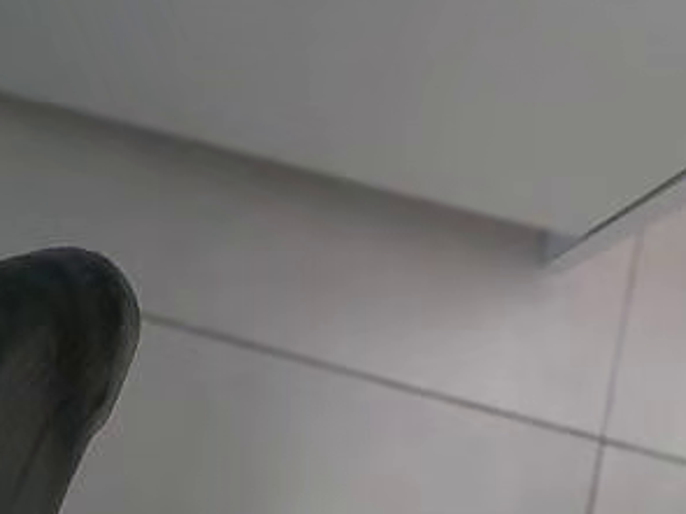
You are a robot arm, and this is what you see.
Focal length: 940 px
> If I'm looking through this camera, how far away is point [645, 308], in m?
0.66
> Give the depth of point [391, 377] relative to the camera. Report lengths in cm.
65
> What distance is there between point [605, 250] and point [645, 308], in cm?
5
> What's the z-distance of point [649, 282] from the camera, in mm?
664
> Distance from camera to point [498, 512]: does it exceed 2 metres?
no
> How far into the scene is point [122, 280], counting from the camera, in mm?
105
